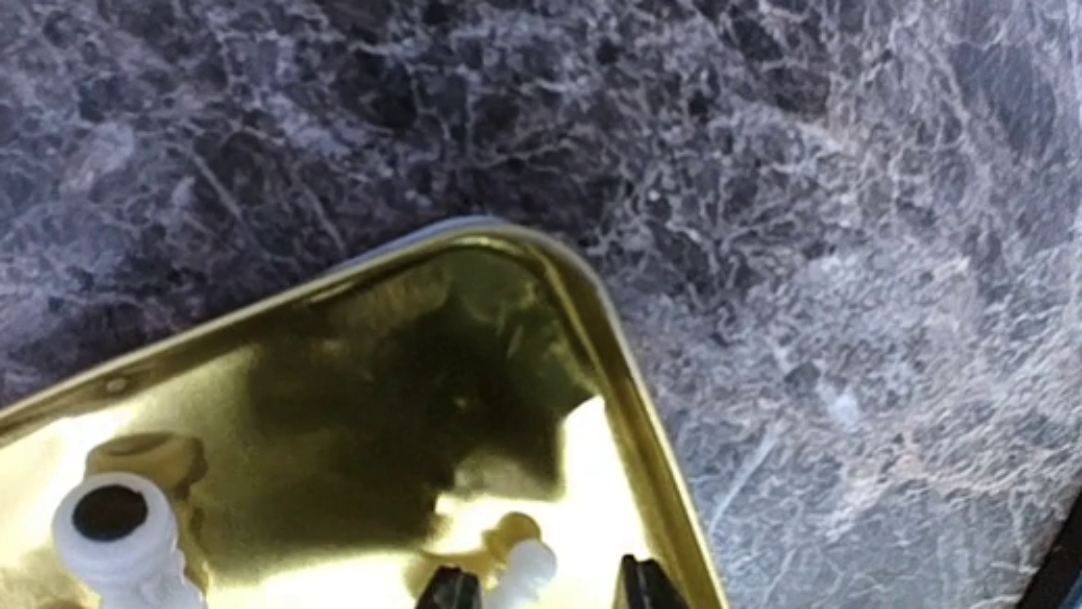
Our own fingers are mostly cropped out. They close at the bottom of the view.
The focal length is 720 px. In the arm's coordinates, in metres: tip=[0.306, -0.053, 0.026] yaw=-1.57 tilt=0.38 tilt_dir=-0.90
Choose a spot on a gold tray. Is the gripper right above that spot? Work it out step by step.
Gold tray: pixel (436, 403)
Going straight down, the gripper lands at: (525, 545)
Error right in the picture ~ -0.012 m
Error up in the picture ~ 0.026 m
Picture right, in the arm's axes = (cos(yaw), sin(yaw)) = (cos(-1.57), sin(-1.57)) = (0.001, -1.000)
Picture up, in the arm's axes = (-sin(yaw), cos(yaw)) = (1.000, 0.001)
Move = error right * picture right + error up * picture up = -0.012 * (0.001, -1.000) + 0.026 * (1.000, 0.001) = (0.026, 0.012) m
Goal = tip + move = (0.306, -0.053) + (0.026, 0.012) = (0.332, -0.041) m
Distance to move = sqrt(0.026**2 + 0.012**2) = 0.029 m
Lined up (within 0.02 m)? 0.029 >= 0.02, so no
